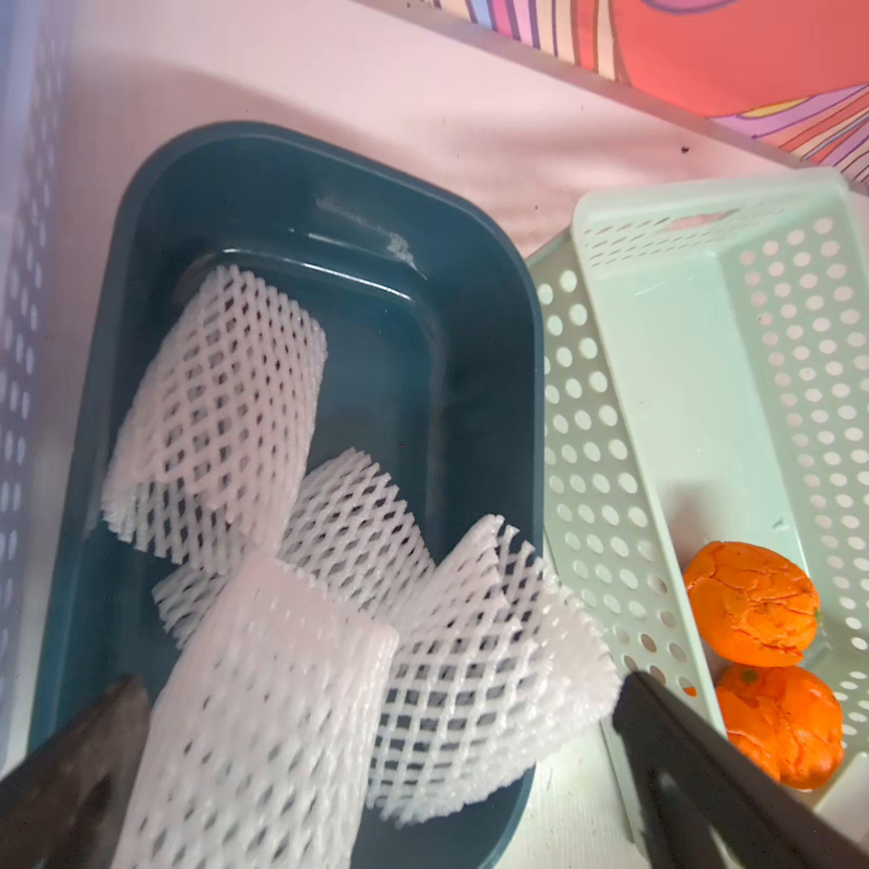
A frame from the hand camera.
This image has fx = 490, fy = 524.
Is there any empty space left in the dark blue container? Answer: Yes, near its far end.
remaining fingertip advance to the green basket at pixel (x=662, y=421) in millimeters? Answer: 232
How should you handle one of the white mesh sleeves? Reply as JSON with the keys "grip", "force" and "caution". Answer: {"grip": "pinch the soft netting between your fingers", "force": "light", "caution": "the netting squashes and tears easily, and a neighbouring piece may come up with it"}
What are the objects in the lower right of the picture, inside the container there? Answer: They are round orange items that look like oranges or mandarins, with creased, cracked-looking surfaces.
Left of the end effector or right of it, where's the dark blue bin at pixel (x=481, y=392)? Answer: right
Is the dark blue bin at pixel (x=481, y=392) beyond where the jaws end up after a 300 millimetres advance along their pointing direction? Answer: no
